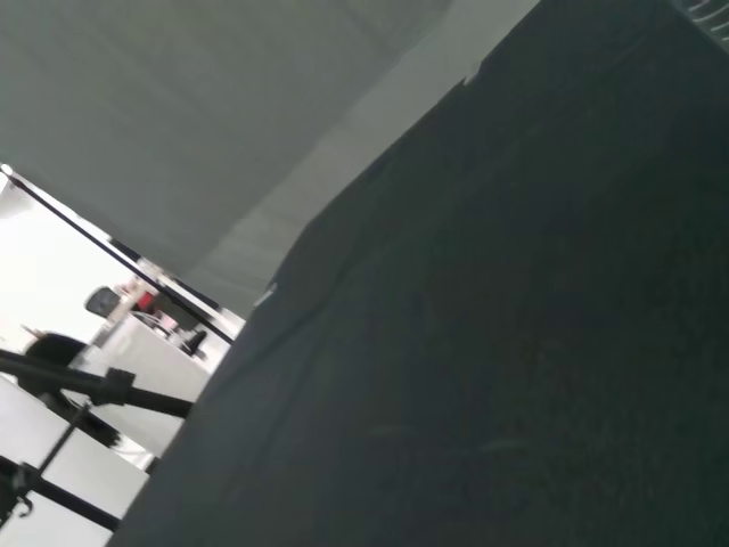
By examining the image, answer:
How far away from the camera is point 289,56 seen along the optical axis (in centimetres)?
169.5

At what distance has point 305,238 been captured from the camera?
2.890 ft

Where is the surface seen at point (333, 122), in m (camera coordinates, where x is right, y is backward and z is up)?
(-0.090, -1.809, 0.396)

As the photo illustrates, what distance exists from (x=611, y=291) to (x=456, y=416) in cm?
8.0

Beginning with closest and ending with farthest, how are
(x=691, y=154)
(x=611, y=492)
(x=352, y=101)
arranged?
(x=611, y=492)
(x=691, y=154)
(x=352, y=101)

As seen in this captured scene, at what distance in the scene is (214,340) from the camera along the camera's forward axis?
3.490 metres

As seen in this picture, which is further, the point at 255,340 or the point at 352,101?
the point at 352,101

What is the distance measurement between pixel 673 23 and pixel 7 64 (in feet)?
5.605

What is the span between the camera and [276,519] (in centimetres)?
35.9

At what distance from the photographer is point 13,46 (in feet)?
5.458

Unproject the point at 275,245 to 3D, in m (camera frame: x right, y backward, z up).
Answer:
(-0.270, -2.027, 0.085)

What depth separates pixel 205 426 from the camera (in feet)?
2.032

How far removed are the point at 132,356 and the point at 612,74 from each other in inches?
90.72

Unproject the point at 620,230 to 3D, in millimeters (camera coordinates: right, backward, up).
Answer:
(101, -281, 18)

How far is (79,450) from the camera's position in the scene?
2.412 meters

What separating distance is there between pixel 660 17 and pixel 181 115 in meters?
1.553

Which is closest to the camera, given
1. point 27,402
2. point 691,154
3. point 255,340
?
point 691,154

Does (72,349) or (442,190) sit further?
(72,349)

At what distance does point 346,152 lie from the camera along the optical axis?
185.5 centimetres

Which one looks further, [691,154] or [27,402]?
[27,402]

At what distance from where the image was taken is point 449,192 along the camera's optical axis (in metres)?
0.510

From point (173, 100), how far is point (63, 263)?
502.6cm

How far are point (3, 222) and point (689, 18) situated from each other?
22.083 feet
